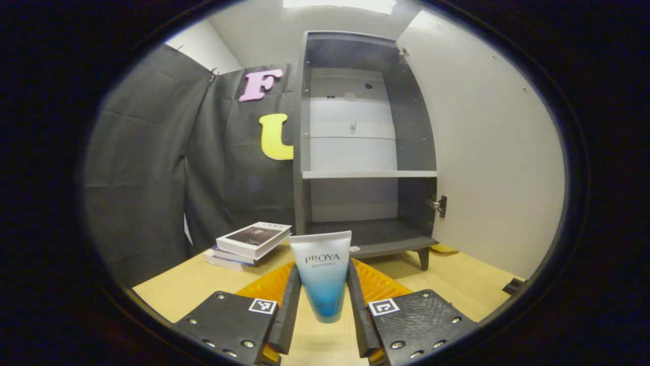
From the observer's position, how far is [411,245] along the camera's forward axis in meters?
0.35

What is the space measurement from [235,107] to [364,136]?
890 mm

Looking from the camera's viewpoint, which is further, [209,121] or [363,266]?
[209,121]

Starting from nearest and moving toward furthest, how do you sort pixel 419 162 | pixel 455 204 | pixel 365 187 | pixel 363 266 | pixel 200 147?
pixel 363 266 < pixel 455 204 < pixel 419 162 < pixel 365 187 < pixel 200 147

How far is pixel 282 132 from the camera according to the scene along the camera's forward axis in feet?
2.96

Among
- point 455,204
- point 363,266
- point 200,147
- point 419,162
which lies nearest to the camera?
point 363,266

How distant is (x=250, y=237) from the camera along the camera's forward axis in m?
0.51

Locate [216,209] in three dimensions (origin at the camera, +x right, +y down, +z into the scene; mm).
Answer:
(-678, 174, 855)

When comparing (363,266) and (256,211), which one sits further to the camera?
(256,211)

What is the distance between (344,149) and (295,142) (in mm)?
331

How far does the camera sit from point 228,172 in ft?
2.83

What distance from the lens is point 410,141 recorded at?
1.672 ft

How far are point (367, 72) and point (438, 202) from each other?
784 mm

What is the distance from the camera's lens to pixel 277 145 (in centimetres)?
89.3

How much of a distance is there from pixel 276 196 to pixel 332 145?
0.48 meters

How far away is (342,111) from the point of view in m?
0.64

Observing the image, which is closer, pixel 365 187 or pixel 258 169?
pixel 365 187

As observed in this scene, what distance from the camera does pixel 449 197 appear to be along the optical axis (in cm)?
31.0

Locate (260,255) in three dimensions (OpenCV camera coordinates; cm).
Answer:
(-19.9, 25.3, 44.2)

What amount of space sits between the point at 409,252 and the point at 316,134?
66.4cm

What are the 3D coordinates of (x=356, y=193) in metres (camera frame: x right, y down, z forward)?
(0.129, 0.040, 0.627)

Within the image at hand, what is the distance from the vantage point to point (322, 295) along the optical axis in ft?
0.38

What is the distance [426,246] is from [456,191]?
180 mm
